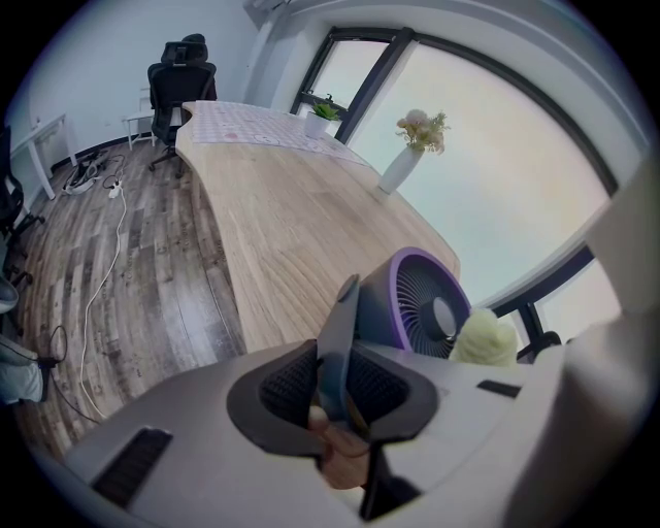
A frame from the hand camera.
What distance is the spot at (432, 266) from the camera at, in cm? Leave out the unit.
16.5
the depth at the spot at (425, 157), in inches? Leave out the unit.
30.8
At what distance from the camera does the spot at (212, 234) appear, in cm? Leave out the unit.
90.9
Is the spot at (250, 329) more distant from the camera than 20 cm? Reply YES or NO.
NO
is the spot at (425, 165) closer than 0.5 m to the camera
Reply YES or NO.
NO
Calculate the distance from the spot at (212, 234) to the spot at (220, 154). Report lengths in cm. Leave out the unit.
86.3
